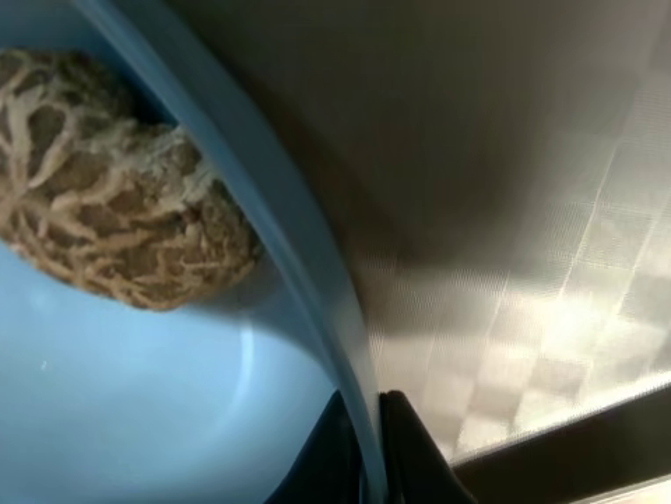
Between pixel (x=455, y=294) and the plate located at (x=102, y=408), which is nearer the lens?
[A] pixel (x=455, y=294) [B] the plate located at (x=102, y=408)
[A] pixel (x=455, y=294)
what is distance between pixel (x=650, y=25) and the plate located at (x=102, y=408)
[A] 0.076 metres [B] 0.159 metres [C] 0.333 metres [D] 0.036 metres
[B] 0.159 metres
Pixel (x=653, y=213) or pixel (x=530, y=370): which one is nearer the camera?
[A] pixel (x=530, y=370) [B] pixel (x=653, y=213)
[B] pixel (x=653, y=213)
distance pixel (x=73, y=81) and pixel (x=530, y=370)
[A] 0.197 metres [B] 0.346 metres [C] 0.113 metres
[C] 0.113 metres
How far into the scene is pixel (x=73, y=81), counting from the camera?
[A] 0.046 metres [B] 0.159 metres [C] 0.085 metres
[C] 0.085 metres
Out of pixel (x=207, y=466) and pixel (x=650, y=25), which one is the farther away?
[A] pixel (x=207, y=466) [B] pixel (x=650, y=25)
[A] pixel (x=207, y=466)
